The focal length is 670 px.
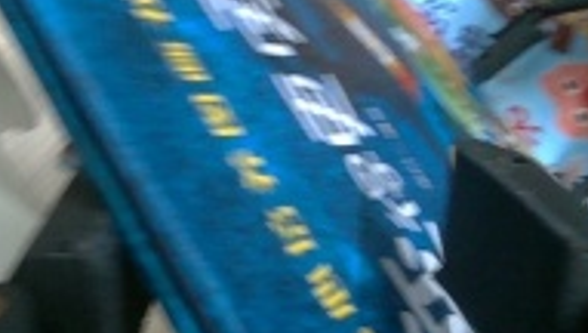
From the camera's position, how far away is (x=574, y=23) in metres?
0.38

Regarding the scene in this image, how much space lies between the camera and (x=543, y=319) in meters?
0.08

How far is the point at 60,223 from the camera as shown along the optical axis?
0.07m

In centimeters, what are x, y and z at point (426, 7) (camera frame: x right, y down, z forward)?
(6.9, -8.4, 35.8)

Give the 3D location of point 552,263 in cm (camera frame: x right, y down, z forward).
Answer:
(2.9, 1.1, 7.7)

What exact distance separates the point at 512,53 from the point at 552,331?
0.878ft

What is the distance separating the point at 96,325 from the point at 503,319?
0.05 metres

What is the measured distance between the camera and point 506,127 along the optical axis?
338 mm

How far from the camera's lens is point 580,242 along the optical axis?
0.244 feet

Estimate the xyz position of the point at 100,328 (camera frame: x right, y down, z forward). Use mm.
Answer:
(-20, 17, 69)

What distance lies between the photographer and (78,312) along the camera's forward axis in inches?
2.70

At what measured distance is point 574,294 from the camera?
7.4cm

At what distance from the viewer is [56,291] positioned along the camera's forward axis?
2.67 inches

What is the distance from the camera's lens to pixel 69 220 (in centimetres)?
7.4

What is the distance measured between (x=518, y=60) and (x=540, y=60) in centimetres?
1.3
